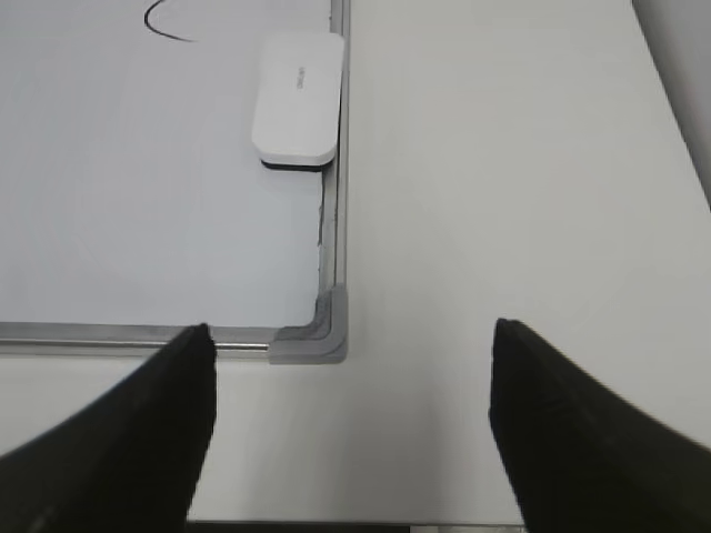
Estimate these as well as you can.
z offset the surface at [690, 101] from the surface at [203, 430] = 35.9cm
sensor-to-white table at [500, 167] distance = 42.9cm
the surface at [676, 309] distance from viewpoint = 36.9cm
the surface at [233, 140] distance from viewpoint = 42.0cm
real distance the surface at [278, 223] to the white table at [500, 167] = 18.1cm
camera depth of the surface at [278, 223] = 38.0cm
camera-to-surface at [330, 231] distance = 38.0cm
